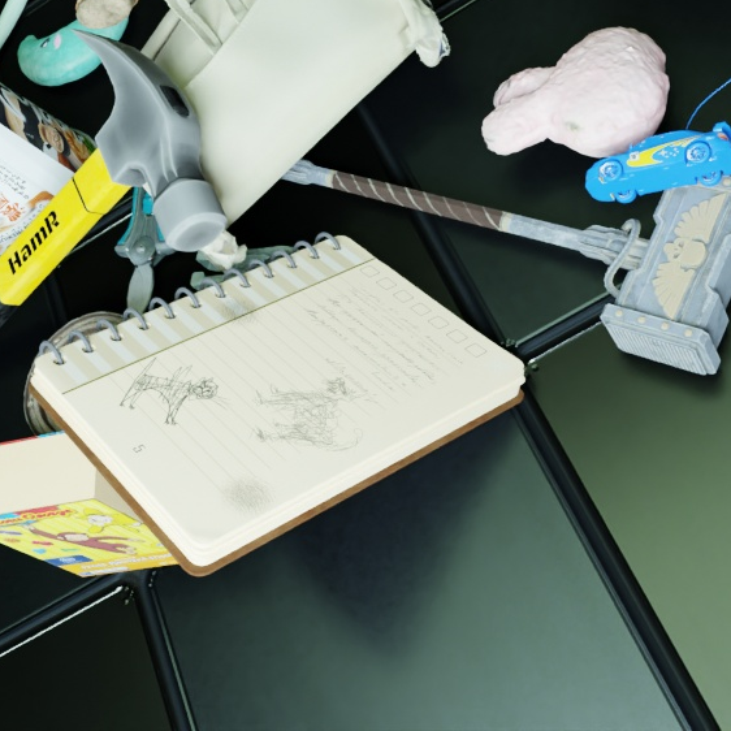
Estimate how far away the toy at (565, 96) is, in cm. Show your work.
Opposite edges: (488, 149), (664, 55)
Real size ≈ 11.5 cm
Size in the image = √((664 - 488)² + (149 - 55)²) = 200 px
Focal length ≈ 1190 px
Distance = focal length × real size / size in the image = 1190 × 11.5 / 200 = 68.4 cm
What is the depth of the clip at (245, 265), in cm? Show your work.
Opposite edges: (189, 286), (294, 248)
Real size ≈ 7.1 cm
Size in the image = √((294 - 189)² + (286 - 248)²) = 112 px
Distance = focal length × real size / size in the image = 1190 × 7.1 / 112 = 75.4 cm
